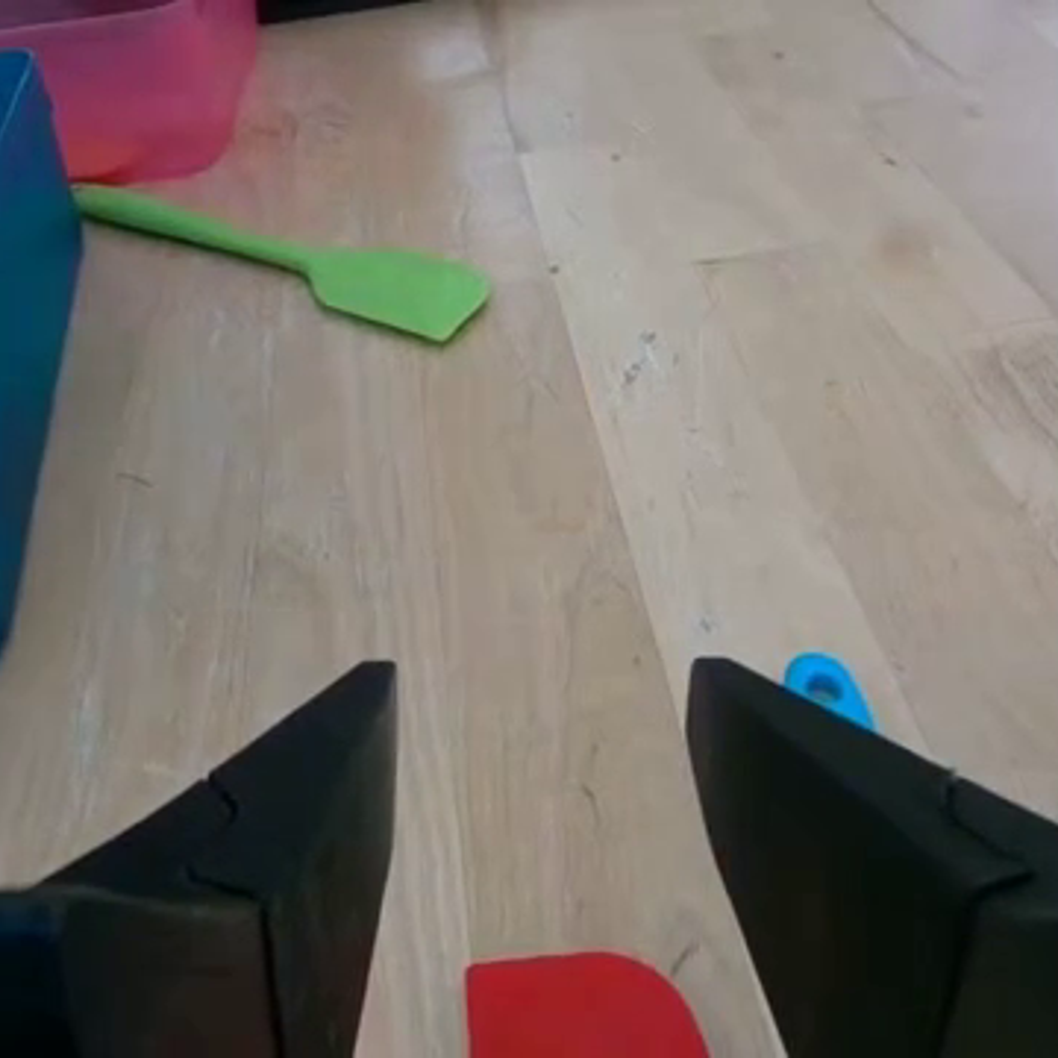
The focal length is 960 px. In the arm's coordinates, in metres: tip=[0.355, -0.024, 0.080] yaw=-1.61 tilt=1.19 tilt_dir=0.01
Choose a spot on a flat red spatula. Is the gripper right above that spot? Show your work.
Flat red spatula: at (580, 1009)
Spot straight below the gripper: (573, 985)
Gap right in the picture ≈ 0.001 m
Gap up in the picture ≈ -0.004 m
Picture right, in the arm's axes = (cos(yaw), sin(yaw)) = (cos(-1.61), sin(-1.61)) = (-0.039, -0.999)
Picture up, in the arm's axes = (-sin(yaw), cos(yaw)) = (0.999, -0.039)
Move = gap right × picture right + gap up × picture up = 0.001 × (-0.039, -0.999) + (-0.004) × (0.999, -0.039) = (-0.004, -0.001) m
New position = tip + move = (0.355, -0.024) + (-0.004, -0.001) = (0.351, -0.025) m
Length of the move = √((-0.004)² + (-0.001)²) = 0.004 m
Lined up (within 0.02 m)? 0.004 < 0.02, so yes
